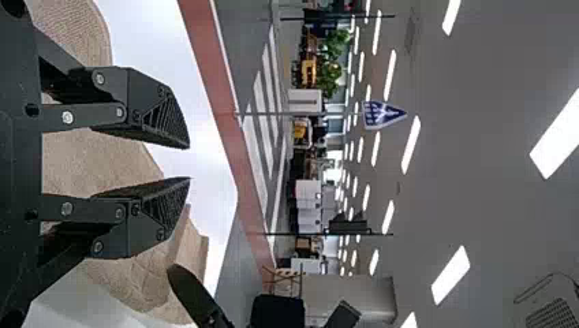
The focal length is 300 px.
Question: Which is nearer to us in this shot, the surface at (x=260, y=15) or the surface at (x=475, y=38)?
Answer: The surface at (x=475, y=38)

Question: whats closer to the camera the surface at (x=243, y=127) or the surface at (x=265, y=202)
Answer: The surface at (x=243, y=127)

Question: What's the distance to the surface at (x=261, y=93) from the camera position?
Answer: About 17.1 ft

